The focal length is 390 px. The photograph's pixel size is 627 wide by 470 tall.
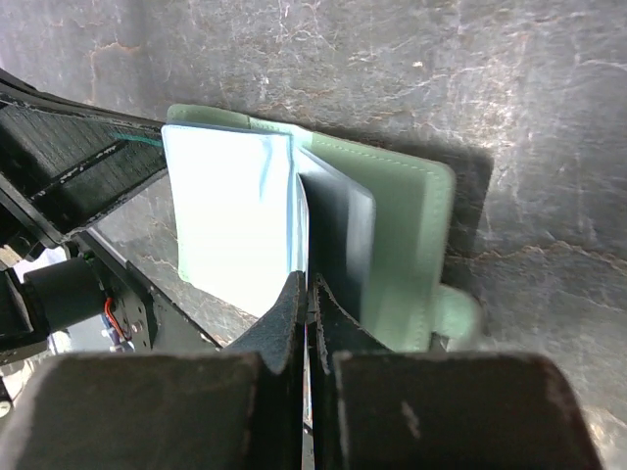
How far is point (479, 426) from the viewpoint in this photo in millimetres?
30

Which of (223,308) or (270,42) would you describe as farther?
(223,308)

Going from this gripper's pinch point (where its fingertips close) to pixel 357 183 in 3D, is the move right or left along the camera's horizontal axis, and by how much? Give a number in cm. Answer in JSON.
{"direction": "right", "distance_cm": 1.8}

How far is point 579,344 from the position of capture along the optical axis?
0.359 ft

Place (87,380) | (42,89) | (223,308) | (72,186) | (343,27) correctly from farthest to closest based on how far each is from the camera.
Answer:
(42,89) → (223,308) → (72,186) → (343,27) → (87,380)

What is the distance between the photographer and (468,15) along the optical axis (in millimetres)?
104

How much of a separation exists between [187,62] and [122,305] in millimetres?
258

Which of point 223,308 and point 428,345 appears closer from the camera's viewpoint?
point 428,345

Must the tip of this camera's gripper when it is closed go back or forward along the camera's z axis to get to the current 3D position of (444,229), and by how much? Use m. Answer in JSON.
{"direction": "back", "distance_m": 0.030}

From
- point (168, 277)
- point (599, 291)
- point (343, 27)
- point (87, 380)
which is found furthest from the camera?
point (168, 277)

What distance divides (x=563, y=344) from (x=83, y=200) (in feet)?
0.67

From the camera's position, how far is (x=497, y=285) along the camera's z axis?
0.12 m

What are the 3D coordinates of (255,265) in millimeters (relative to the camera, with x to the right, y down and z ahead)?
(-28, 15, 192)

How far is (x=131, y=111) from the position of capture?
0.842 feet

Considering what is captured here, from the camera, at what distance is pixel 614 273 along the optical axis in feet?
0.32

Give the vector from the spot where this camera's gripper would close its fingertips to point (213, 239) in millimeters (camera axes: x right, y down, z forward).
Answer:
(-50, -16, 54)

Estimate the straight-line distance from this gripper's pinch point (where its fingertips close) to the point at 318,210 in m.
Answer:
0.03

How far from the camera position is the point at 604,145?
0.09m

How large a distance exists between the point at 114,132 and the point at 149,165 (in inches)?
0.86

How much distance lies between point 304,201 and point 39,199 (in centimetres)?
12.3

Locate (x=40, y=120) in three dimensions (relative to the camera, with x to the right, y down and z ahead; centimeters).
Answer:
(-12.1, -5.2, 17.0)

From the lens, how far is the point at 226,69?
17.8 centimetres

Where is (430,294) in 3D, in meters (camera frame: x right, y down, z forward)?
(0.039, 0.019, 0.127)

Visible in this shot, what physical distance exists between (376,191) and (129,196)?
5.07 inches

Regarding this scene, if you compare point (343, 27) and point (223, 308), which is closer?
point (343, 27)

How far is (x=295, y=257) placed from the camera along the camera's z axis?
0.558ft

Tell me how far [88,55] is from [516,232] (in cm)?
30.7
